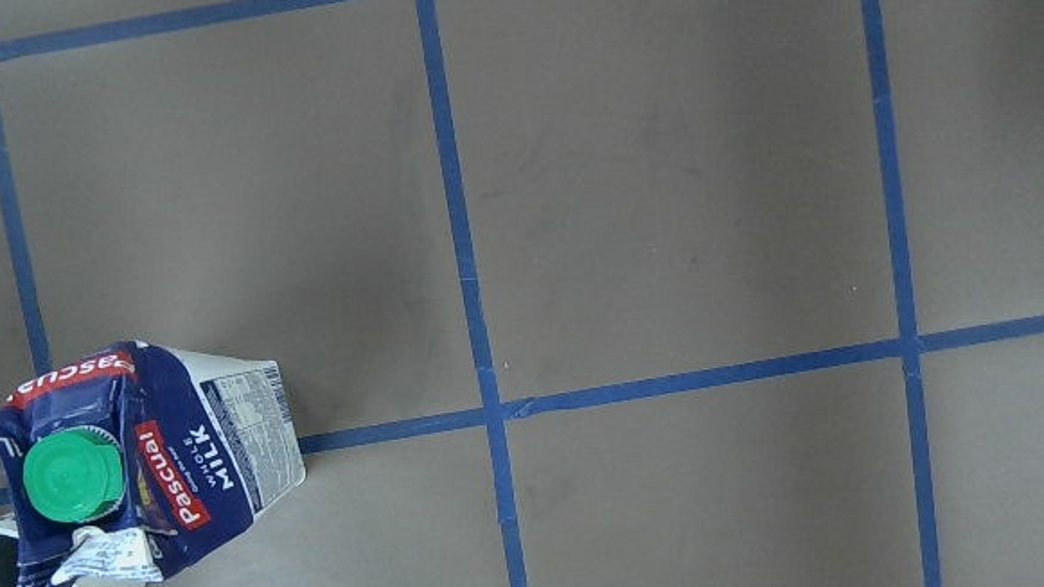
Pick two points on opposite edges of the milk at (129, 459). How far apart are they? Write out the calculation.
Actual size ≈ 8.8 cm
Opposite edges: (91, 355), (173, 575)
Size in pixels = √((173 - 91)² + (575 - 355)²) = 235 px
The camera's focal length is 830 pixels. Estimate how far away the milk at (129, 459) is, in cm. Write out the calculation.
Distance = focal length × actual size / size in pixels = 830 × 8.8 / 235 = 31.1 cm
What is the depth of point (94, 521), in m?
0.29
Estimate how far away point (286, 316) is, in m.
0.47
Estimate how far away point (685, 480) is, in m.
0.48
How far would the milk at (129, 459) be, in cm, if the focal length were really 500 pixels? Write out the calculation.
Distance = focal length × actual size / size in pixels = 500 × 8.8 / 235 = 18.7 cm
